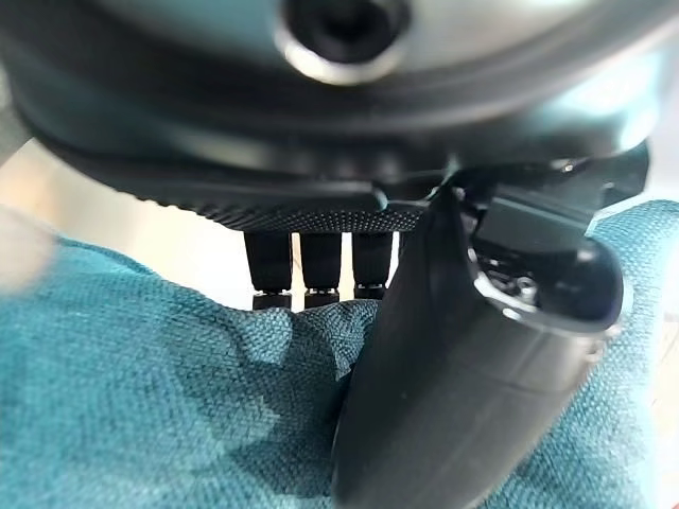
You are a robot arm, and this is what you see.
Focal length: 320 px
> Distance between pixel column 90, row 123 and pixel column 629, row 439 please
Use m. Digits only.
0.137
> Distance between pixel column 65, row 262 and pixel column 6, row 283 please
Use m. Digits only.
0.015
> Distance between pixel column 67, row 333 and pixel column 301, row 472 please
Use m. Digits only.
0.072
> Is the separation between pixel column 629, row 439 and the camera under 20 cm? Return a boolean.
true
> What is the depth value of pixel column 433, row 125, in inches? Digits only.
2.0
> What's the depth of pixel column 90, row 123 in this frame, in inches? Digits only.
2.1
